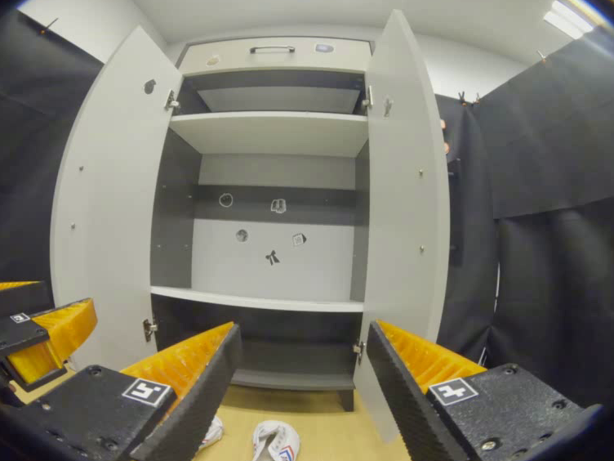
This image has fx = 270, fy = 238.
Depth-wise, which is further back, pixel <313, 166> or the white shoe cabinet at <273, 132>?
pixel <313, 166>
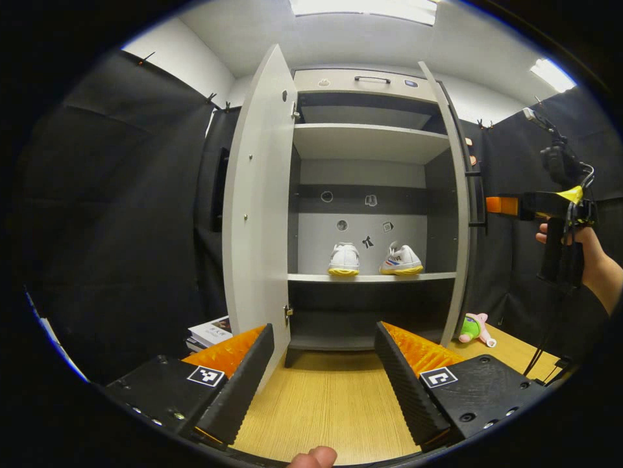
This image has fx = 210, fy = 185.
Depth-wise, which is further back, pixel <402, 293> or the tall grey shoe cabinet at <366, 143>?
pixel <402, 293>
